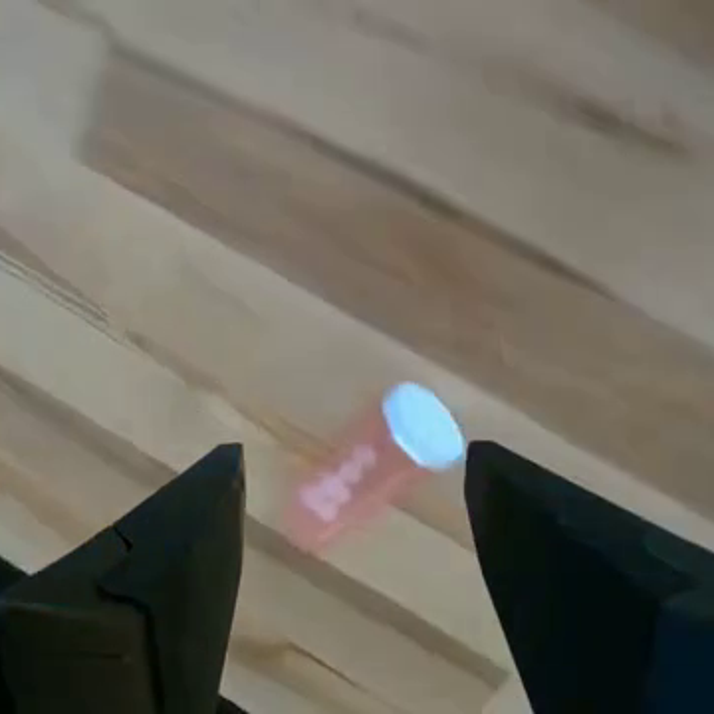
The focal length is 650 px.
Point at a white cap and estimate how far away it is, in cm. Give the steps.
Location: (425, 433)
Endpoints: (393, 387), (451, 465)
Size in pixels = sqrt((451 - 393)**2 + (465 - 387)**2) = 97 px
True size ~ 3.3 cm
Distance = focal length * true size / size in pixels = 650 * 3.3 / 97 = 22.1 cm
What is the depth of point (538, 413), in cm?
20.0
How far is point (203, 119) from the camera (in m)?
0.194
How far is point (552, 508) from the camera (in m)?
0.079
